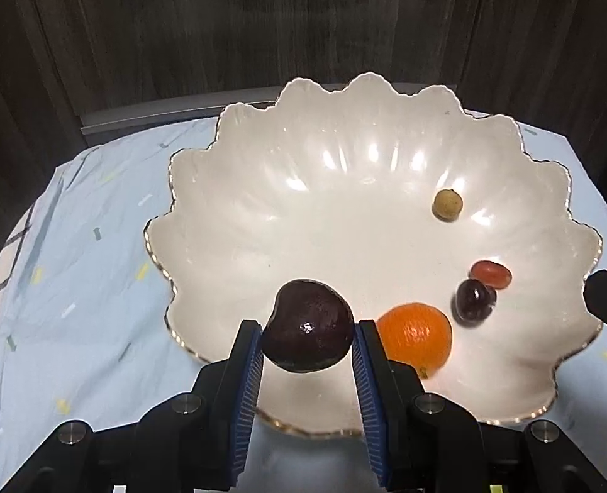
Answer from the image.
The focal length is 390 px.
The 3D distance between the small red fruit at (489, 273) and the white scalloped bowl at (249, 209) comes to 17.7 cm.
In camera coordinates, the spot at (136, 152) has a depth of 34.7 cm.
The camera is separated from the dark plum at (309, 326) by 11.0 cm.
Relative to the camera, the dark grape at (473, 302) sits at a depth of 22.5 cm.
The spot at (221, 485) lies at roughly 6.3 cm from the camera.
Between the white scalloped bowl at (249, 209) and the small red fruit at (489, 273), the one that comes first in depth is the small red fruit.
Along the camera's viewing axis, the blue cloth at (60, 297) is 24.9 cm out.
